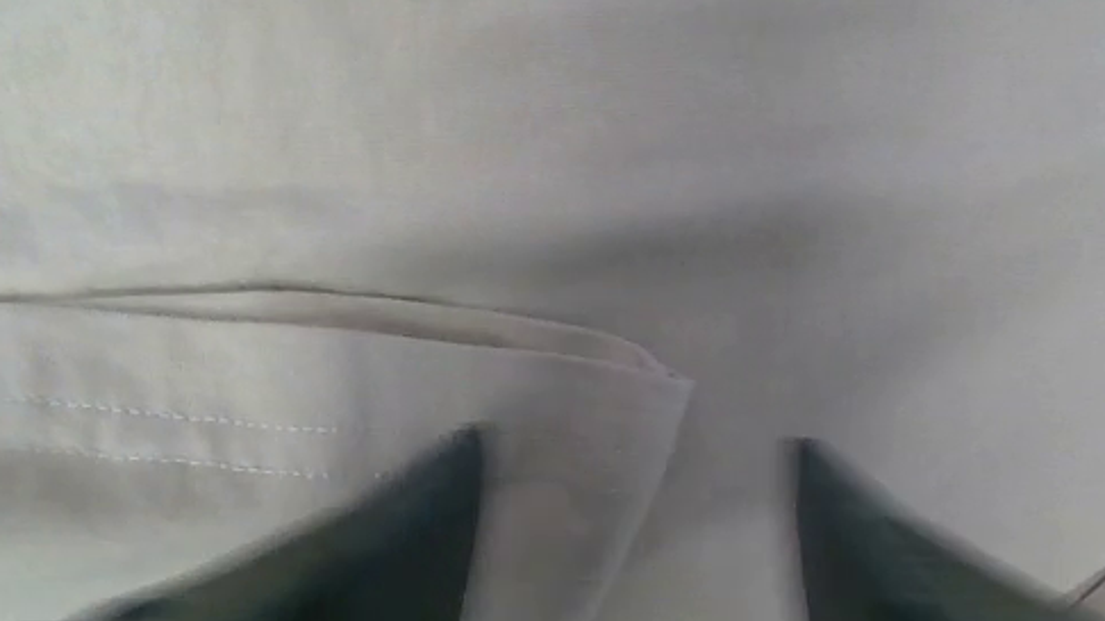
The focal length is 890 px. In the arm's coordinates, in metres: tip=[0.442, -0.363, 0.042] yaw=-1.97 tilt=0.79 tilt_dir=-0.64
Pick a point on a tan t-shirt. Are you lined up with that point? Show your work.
Tan t-shirt: pixel (514, 394)
Where the gripper would land if lowered straight down: (614, 427)
Gap right in the image: about -0.019 m
Gap up in the image: about 0.006 m
Image right, in the arm's axes = (cos(yaw), sin(yaw)) = (cos(-1.97), sin(-1.97)) = (-0.389, -0.921)
Image up, in the arm's axes = (-sin(yaw), cos(yaw)) = (0.921, -0.389)
Move = gap right * image right + gap up * image up = -0.019 * (-0.389, -0.921) + 0.006 * (0.921, -0.389) = (0.013, 0.015) m
Goal = tip + move = (0.442, -0.363) + (0.013, 0.015) = (0.455, -0.348) m
Length of the move = sqrt(0.013^2 + 0.015^2) = 0.01985 m
Lined up (within 0.02 m)? 0.01985 < 0.02, so yes
